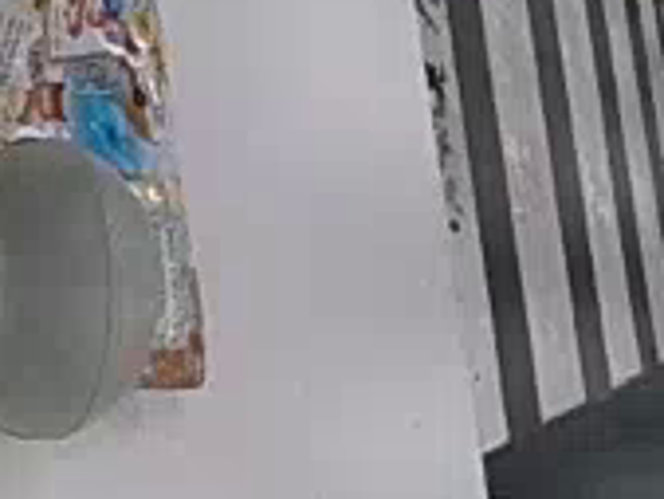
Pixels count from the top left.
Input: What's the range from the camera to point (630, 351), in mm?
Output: I'd estimate 4314 millimetres.
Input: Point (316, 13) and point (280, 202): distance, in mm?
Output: My estimate is 128 millimetres.
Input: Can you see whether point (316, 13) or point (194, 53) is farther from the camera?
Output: It's point (316, 13).
